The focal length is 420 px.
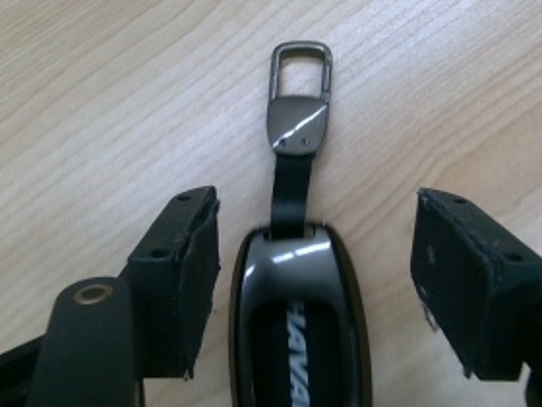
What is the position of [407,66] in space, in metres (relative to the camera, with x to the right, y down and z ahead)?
(0.048, -0.048, 0.145)

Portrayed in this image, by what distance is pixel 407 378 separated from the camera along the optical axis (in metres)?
0.131

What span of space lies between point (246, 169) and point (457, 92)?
0.077m

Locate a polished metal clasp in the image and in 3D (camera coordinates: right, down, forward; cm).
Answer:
(299,95), at (0.9, -3.6, 14.1)

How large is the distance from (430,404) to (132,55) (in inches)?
6.33

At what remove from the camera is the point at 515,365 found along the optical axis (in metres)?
0.072

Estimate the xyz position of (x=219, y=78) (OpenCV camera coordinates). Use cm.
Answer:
(-1.9, -4.6, 15.5)

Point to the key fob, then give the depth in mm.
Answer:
[299,332], 123 mm

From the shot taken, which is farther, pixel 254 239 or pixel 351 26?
pixel 351 26

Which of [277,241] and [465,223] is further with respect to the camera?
[277,241]

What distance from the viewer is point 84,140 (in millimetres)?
160

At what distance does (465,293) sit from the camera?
3.07 inches

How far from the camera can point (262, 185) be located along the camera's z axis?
5.78 inches

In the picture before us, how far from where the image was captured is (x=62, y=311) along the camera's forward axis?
0.064 meters

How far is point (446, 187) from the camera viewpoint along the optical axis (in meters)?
0.137

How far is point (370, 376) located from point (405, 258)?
3.8cm

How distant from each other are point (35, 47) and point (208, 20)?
0.072 m

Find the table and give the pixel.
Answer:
[59, 80]

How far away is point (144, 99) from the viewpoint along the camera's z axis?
159 mm

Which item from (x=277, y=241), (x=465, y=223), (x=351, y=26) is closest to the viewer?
(x=465, y=223)
